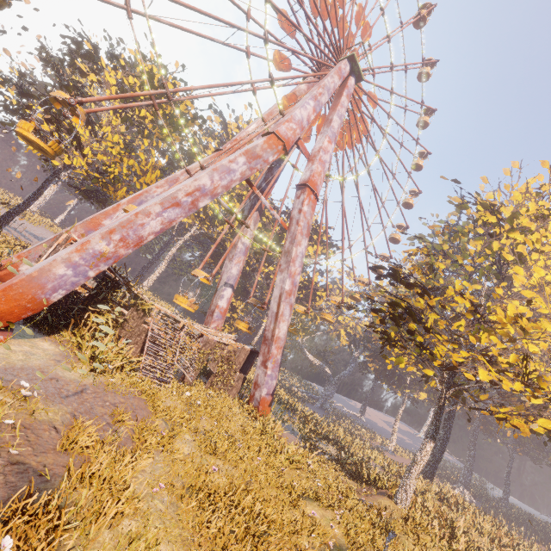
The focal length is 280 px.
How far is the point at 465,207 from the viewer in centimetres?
1587

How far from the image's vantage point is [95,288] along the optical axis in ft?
42.6

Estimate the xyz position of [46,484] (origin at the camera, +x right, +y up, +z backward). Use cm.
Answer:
(-394, -358, -473)

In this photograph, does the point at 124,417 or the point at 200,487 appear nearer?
the point at 200,487

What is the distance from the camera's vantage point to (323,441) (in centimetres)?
2495

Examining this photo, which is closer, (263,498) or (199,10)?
(263,498)

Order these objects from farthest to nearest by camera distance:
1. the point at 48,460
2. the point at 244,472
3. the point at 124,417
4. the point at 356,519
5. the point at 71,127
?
the point at 71,127, the point at 356,519, the point at 244,472, the point at 124,417, the point at 48,460

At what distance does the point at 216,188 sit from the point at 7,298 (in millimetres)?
9259

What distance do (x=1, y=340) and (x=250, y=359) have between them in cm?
1477

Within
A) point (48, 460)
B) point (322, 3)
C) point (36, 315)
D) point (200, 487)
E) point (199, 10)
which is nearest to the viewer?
point (48, 460)

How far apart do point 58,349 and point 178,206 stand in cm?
752

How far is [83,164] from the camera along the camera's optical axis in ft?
66.8

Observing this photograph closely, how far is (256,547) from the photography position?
22.4ft

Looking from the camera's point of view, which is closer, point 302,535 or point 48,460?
point 48,460

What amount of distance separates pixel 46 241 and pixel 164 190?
740 centimetres

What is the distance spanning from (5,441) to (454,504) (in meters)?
29.4

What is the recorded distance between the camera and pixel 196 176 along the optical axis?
13.9 metres

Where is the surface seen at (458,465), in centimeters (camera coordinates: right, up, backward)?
(4462, -4630, -6719)

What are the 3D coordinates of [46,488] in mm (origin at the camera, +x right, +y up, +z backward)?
(-3868, -3592, -4645)

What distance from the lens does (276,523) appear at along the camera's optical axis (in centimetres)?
824

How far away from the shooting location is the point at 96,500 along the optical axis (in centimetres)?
489

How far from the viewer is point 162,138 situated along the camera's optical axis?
2602 cm

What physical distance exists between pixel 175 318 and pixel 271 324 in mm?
6288
